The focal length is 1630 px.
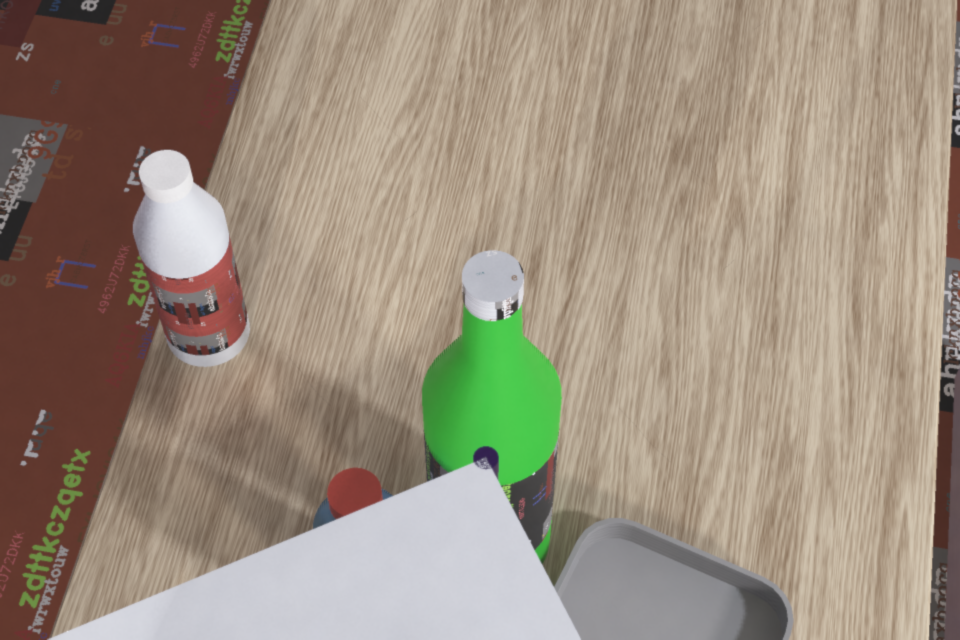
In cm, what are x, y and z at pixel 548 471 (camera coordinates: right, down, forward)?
(3.9, 8.5, 91.7)

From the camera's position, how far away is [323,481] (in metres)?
1.062

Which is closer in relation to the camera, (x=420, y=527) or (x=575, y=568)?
(x=420, y=527)

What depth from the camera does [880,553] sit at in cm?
103.4

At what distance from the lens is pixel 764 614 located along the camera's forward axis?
3.312 feet

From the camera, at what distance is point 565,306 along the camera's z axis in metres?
1.133

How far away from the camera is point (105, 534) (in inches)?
41.03

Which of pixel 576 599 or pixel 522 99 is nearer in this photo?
pixel 576 599

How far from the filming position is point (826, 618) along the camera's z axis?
1.011m

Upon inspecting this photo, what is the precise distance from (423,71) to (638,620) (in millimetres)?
468

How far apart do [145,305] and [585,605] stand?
1000mm

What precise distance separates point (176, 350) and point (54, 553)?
0.701 metres

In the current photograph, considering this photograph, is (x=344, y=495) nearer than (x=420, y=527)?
No

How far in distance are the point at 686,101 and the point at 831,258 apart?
0.561ft

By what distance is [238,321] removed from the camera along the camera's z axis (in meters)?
1.090

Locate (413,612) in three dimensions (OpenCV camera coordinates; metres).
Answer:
(-0.020, 0.087, 0.482)

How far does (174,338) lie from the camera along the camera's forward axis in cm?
108.6
